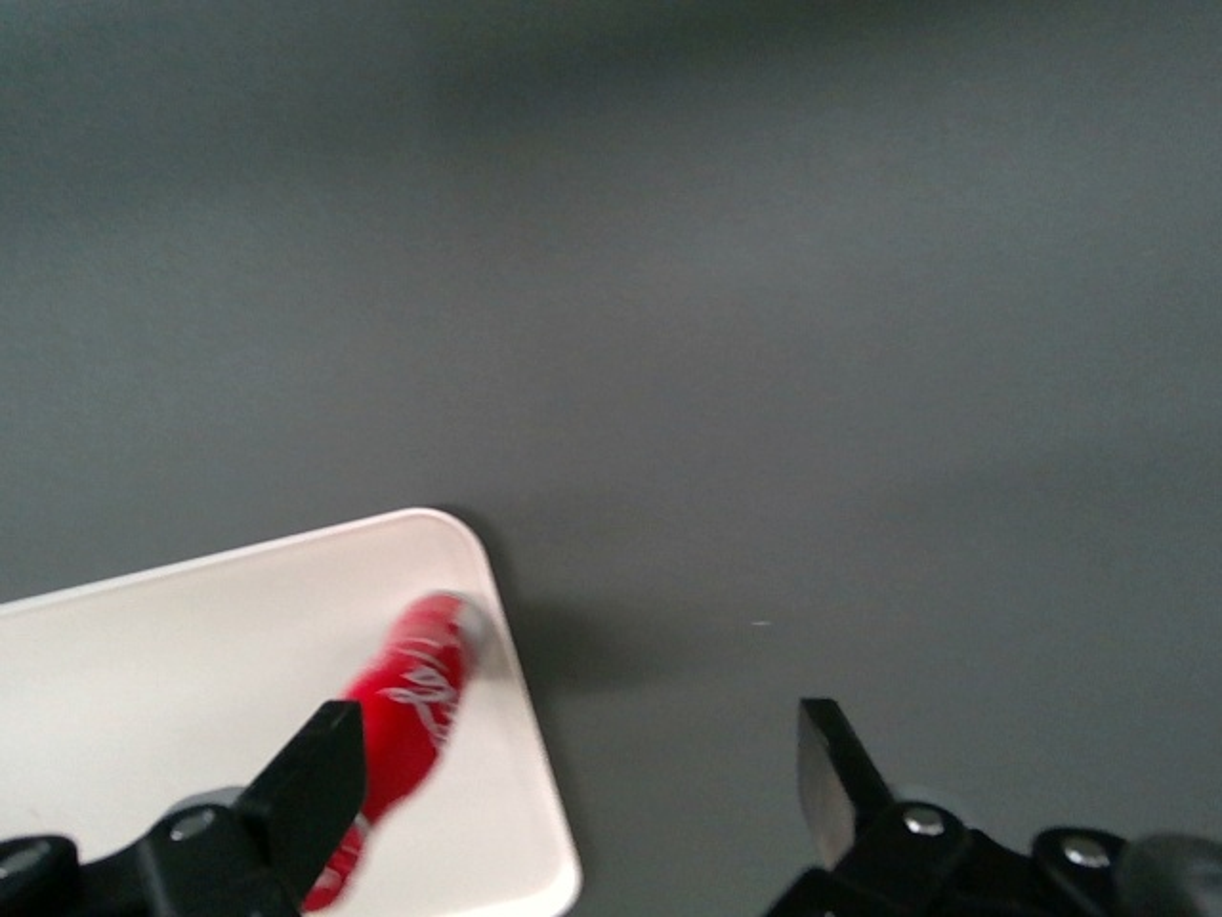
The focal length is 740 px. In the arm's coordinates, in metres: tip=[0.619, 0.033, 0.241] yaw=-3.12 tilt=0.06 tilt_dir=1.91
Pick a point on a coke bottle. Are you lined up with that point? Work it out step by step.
Coke bottle: at (403, 709)
Spot straight below the gripper: (595, 476)
Offset right in the image ~ -0.075 m
Offset up in the image ~ -0.067 m
Image right, in the arm's axes = (cos(yaw), sin(yaw)) = (cos(-3.12), sin(-3.12)) = (-1.000, -0.022)
Image up, in the arm's axes = (-sin(yaw), cos(yaw)) = (0.022, -1.000)
Move = offset right * image right + offset up * image up = -0.075 * (-1.000, -0.022) + (-0.067) * (0.022, -1.000) = (0.074, 0.069) m
Goal = tip + move = (0.619, 0.033) + (0.074, 0.069) = (0.693, 0.102) m
Length of the move = sqrt(0.074**2 + 0.069**2) = 0.101 m
Lined up (within 0.02 m)? 0.101 >= 0.02, so no
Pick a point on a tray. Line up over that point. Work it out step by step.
Tray: at (174, 669)
Spot straight below the gripper: (595, 476)
Offset right in the image ~ -0.240 m
Offset up in the image ~ -0.105 m
Image right, in the arm's axes = (cos(yaw), sin(yaw)) = (cos(-3.12), sin(-3.12)) = (-1.000, -0.022)
Image up, in the arm's axes = (-sin(yaw), cos(yaw)) = (0.022, -1.000)
Move = offset right * image right + offset up * image up = -0.240 * (-1.000, -0.022) + (-0.105) * (0.022, -1.000) = (0.238, 0.110) m
Goal = tip + move = (0.619, 0.033) + (0.238, 0.110) = (0.857, 0.143) m
Length of the move = sqrt(0.238**2 + 0.110**2) = 0.262 m
Lined up before moving (within 0.02 m)? 0.262 >= 0.02, so no
